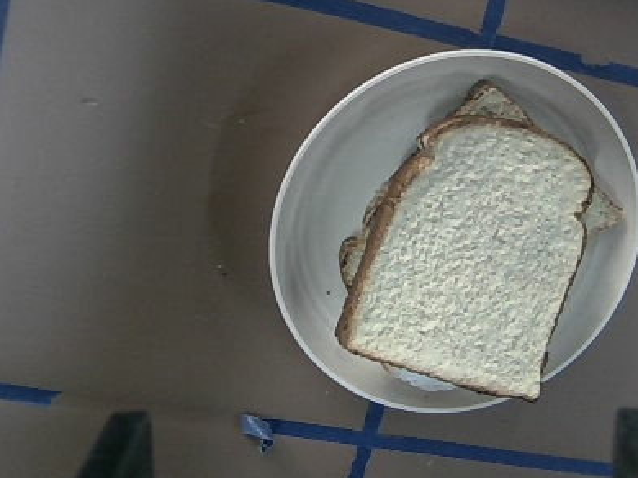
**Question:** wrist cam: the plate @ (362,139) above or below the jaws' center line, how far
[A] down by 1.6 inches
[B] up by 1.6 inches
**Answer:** B

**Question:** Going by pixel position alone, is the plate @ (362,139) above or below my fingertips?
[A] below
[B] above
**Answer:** B

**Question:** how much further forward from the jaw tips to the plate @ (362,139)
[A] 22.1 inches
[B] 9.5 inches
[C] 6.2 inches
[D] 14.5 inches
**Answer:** B

